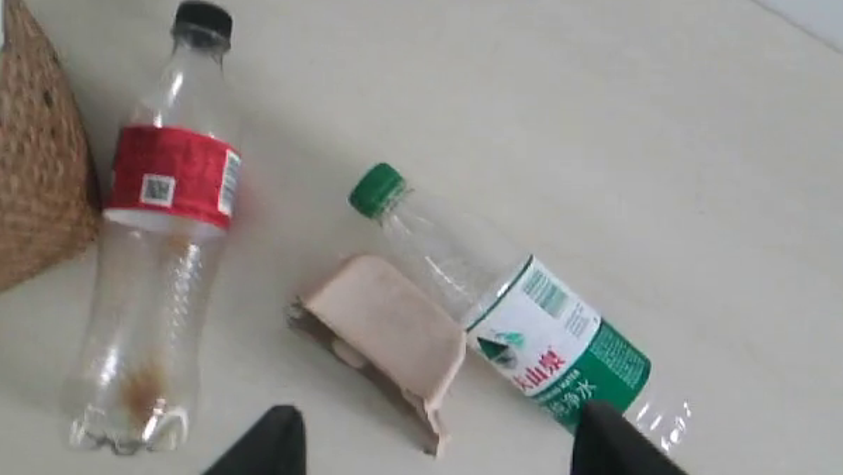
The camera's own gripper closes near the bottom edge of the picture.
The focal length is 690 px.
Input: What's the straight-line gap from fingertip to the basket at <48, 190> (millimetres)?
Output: 264
